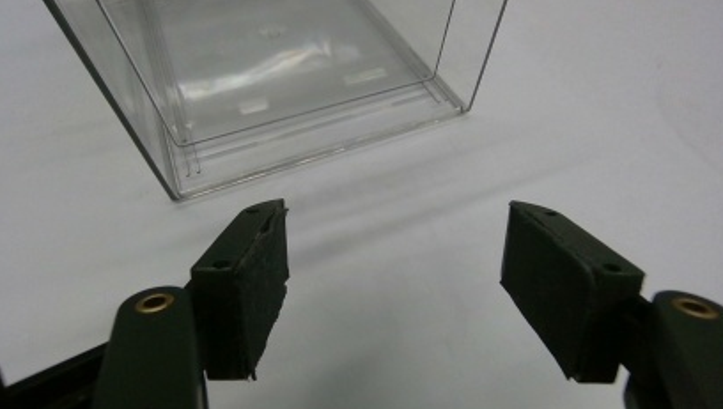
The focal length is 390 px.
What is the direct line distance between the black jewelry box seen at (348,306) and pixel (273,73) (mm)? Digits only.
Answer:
Can't see any black jewelry box
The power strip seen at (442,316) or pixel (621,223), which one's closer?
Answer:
Not in the image
